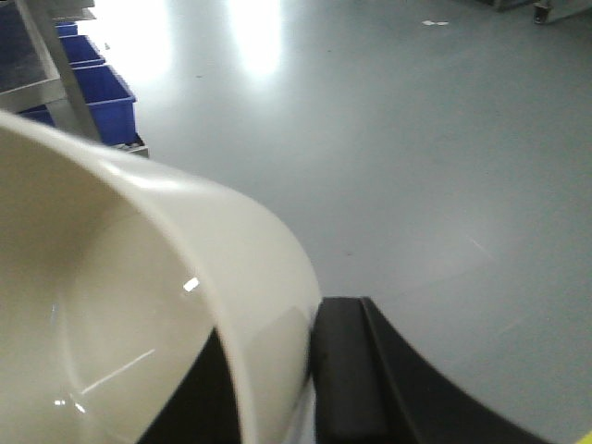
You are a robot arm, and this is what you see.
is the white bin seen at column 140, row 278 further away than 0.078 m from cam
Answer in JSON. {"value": true}
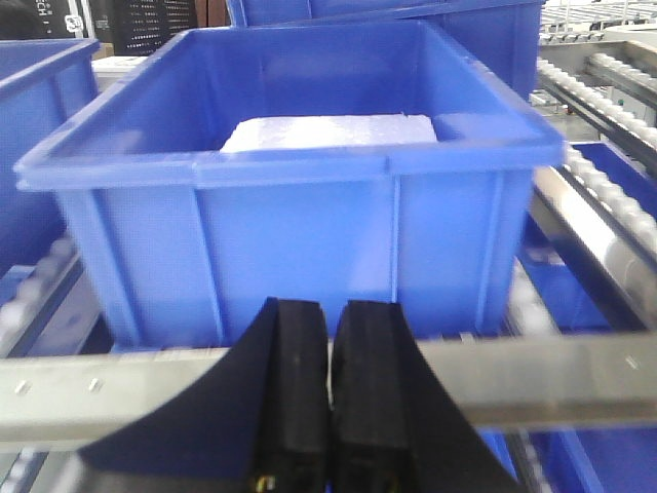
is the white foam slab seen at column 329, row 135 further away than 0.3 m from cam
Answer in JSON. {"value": true}
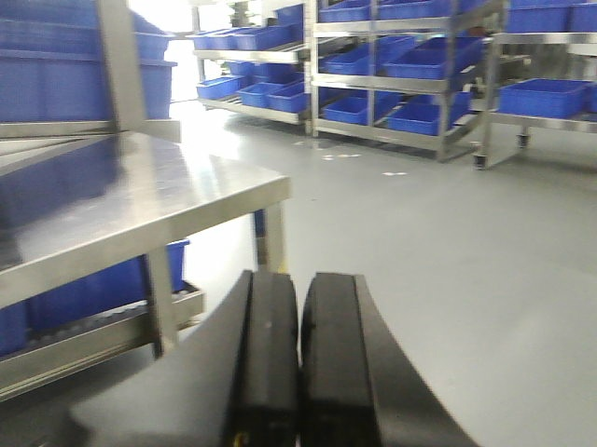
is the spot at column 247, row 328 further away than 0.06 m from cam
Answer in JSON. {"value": true}
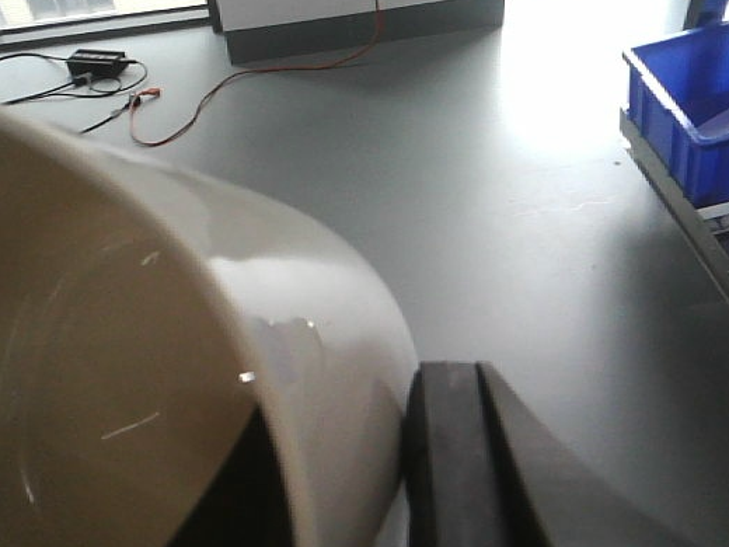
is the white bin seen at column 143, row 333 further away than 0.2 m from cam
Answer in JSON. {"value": false}
